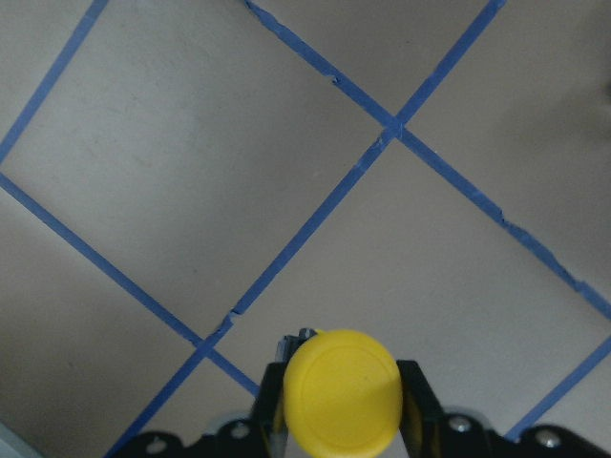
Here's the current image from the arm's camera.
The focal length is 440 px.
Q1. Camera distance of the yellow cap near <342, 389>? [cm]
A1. 14.2 cm

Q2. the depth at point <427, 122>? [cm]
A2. 33.7 cm

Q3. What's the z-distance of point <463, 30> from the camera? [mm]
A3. 325 mm

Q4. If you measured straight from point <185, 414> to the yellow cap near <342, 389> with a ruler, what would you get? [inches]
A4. 11.9 in

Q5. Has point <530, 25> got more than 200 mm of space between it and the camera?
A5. yep

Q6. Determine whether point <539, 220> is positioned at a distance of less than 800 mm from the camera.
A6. yep

